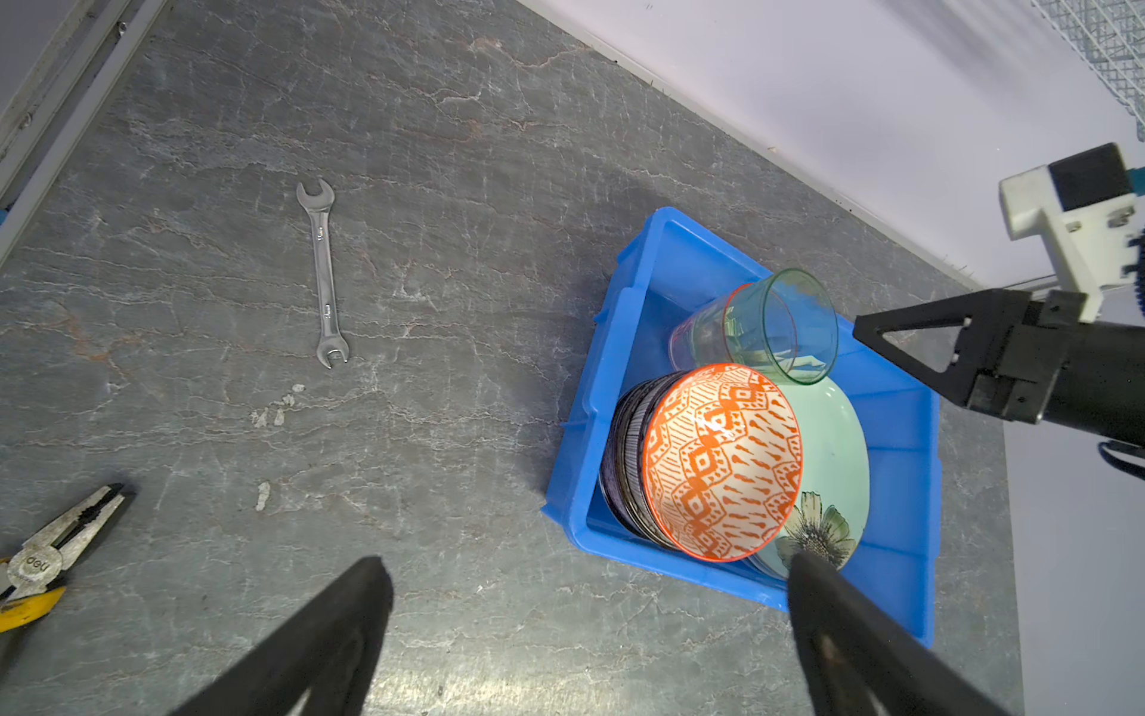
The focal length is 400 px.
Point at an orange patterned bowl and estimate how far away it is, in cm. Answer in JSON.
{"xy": [721, 443], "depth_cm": 30.7}
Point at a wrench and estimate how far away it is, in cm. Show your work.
Position in the image: (331, 344)
Endpoints: (315, 195), (335, 353)
Apparent size = sqrt((335 - 315)**2 + (353 - 195)**2) = 159 px
Real size ~ 11.5 cm
Depth = focal length * real size / apparent size = 400 * 11.5 / 159 = 28.9 cm
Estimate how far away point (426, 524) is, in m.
0.303
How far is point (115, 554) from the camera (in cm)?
23.8
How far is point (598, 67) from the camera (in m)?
0.443
